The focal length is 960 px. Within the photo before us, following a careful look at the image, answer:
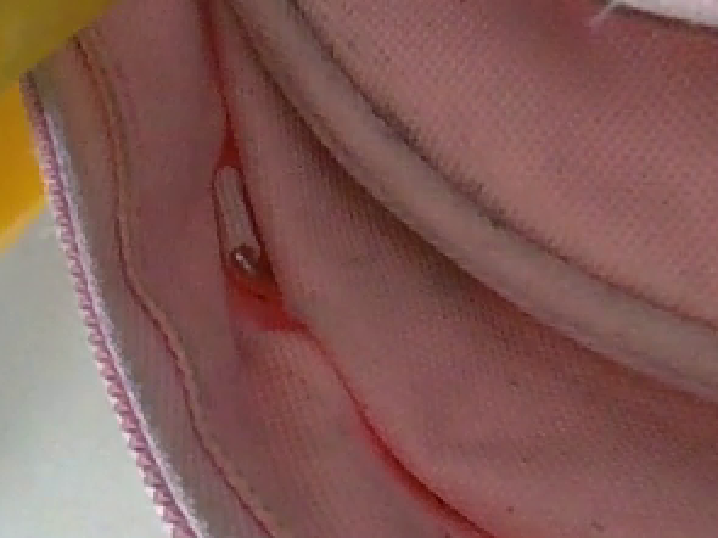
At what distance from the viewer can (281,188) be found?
90 mm

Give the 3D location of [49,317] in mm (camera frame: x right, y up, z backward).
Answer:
(-60, -9, -182)

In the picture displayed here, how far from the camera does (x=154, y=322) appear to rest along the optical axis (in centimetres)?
7.8

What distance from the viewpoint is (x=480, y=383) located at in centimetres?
8.5

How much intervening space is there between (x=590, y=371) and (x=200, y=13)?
50 mm

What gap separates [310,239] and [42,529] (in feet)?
0.41

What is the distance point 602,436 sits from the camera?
0.08 meters

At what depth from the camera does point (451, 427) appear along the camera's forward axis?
0.08m

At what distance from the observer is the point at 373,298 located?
8.8 centimetres

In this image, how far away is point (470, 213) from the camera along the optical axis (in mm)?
83

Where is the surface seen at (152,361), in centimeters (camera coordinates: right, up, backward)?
(-1.7, -0.8, -7.6)

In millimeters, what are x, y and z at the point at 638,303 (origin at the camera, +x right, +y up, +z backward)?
(22, -3, -78)

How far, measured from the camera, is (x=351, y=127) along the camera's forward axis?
3.38 inches

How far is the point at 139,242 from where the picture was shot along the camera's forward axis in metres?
0.08
